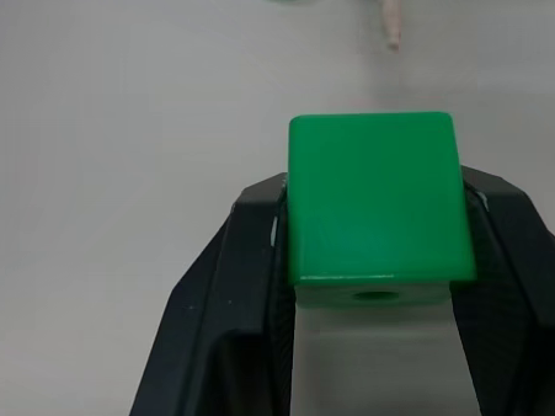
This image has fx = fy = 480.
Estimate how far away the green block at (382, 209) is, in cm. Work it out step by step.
True size ≈ 2.8 cm
Endpoints: (288, 212), (465, 207)
Size in pixels = √((465 − 288)² + (212 − 207)²) = 177 px
Distance from the camera = focal length × true size ÷ size in pixels = 480 × 2.8 ÷ 177 = 7.6 cm
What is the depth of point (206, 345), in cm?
5.9
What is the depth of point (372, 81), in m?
0.126
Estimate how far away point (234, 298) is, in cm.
6.2
